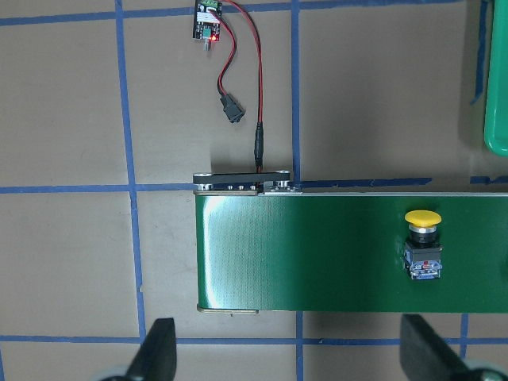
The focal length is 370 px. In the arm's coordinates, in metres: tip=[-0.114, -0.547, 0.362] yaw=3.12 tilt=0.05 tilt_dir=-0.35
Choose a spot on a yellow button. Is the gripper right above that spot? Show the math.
Yellow button: at (422, 218)
Going straight down, the gripper lands at: (280, 214)
Error right in the picture ≈ 0.167 m
Error up in the picture ≈ -0.004 m
Picture right, in the arm's axes = (cos(yaw), sin(yaw)) = (cos(3.12), sin(3.12)) = (-1.000, 0.022)
Picture up, in the arm's axes = (-sin(yaw), cos(yaw)) = (-0.022, -1.000)
Move = error right * picture right + error up * picture up = 0.167 * (-1.000, 0.022) + (-0.004) * (-0.022, -1.000) = (-0.167, 0.008) m
New position = tip + move = (-0.114, -0.547) + (-0.167, 0.008) = (-0.281, -0.539) m
Length of the move = sqrt((-0.167)^2 + 0.008^2) = 0.167 m
Lined up (within 0.02 m)? 0.167 >= 0.02, so no
